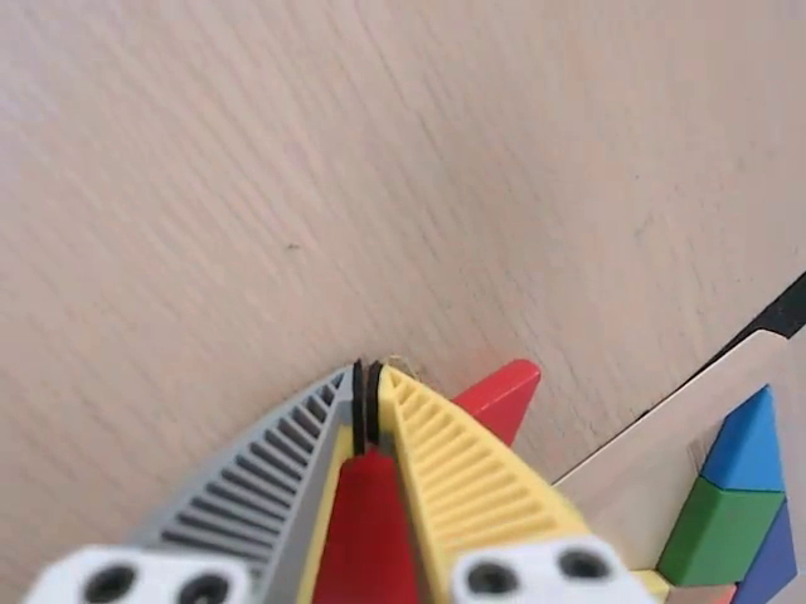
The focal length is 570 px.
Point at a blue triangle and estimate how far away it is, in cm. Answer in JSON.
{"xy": [743, 462], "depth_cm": 17.3}
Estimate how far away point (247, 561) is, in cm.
7.6
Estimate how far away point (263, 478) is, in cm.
9.2
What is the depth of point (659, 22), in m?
0.135
